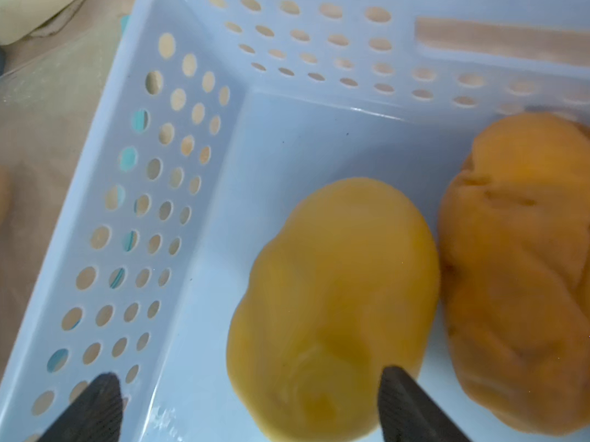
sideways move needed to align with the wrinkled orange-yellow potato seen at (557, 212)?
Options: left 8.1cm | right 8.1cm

right 8.1cm

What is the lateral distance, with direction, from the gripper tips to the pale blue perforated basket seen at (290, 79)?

Right 1.7cm

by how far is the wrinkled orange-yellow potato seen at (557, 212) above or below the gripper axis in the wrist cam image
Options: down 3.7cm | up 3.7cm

up 3.7cm

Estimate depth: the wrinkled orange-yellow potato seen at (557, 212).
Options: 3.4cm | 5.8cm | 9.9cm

9.9cm

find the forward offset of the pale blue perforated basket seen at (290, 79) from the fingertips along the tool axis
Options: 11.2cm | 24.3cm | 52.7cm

11.2cm

